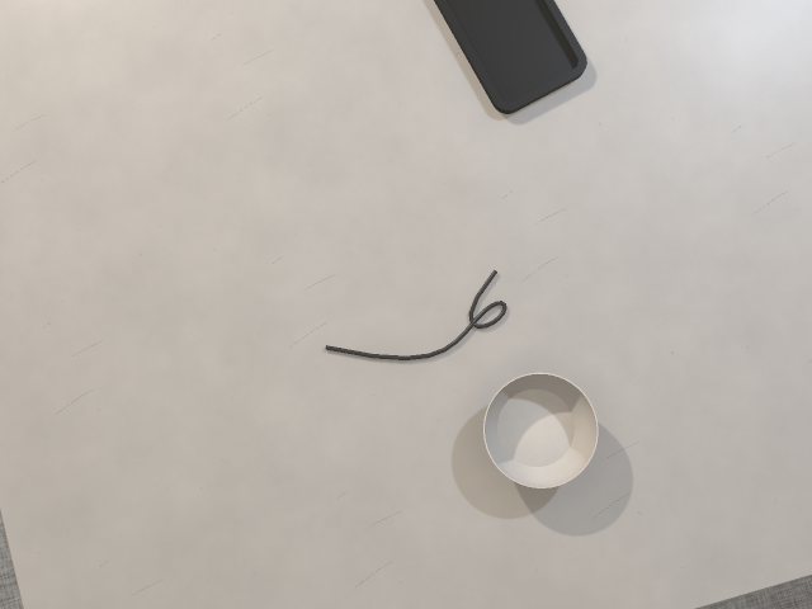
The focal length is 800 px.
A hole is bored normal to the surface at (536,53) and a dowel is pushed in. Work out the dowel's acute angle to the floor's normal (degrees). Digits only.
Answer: 0
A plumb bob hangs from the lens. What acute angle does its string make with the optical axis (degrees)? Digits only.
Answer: 5
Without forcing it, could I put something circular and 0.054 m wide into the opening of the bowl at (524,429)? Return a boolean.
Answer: true
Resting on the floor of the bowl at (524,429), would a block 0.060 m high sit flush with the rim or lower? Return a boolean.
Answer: false
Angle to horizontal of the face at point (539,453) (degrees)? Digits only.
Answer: 0
